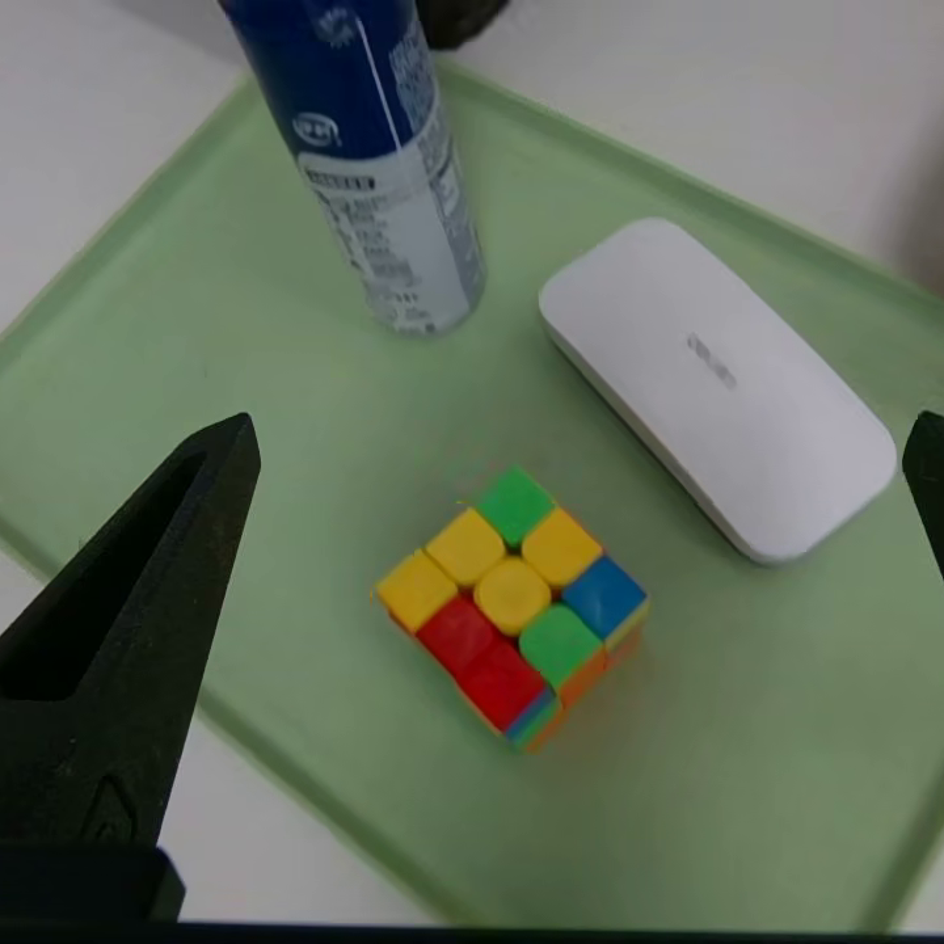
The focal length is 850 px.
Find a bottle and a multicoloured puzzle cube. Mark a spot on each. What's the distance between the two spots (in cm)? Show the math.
Bottle: at (337, 50), depth ≈ 20.7 cm
Multicoloured puzzle cube: at (513, 598), depth ≈ 23.6 cm
Gap in the image plane ≈ 14.4 cm
Depth gap = 23.6 - 20.7 = 2.9 cm
Total distance = sqrt(gap in the image plane^2 + depth gap^2) = sqrt(14.4^2 + 2.9^2) = 14.7 cm
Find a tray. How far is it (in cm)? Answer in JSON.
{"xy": [734, 801], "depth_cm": 26.2}
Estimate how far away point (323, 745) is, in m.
0.28
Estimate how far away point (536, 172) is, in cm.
35.7
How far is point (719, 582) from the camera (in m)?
0.29
